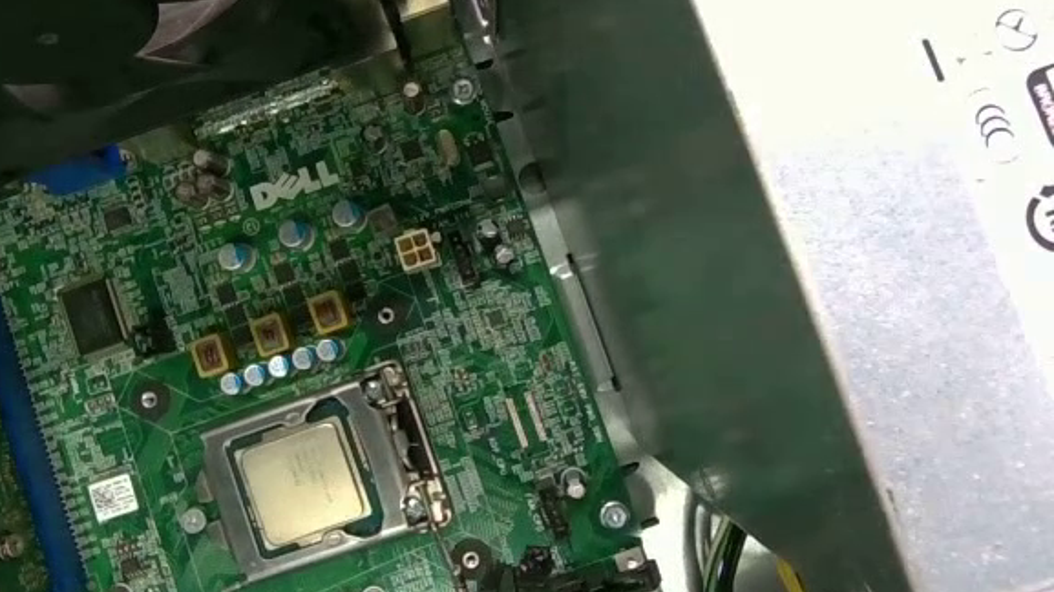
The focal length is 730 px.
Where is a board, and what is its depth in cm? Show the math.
Location: (187, 267)
Edges: (52, 451), (556, 294)
Size in pixels = sqrt((556 - 52)^2 + (451 - 294)^2) = 528 px
Actual size: about 15.8 cm
Depth = focal length * actual size / size in pixels = 730 * 15.8 / 528 = 21.8 cm
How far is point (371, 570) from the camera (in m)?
0.211
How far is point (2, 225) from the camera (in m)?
0.219
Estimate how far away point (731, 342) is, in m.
0.100
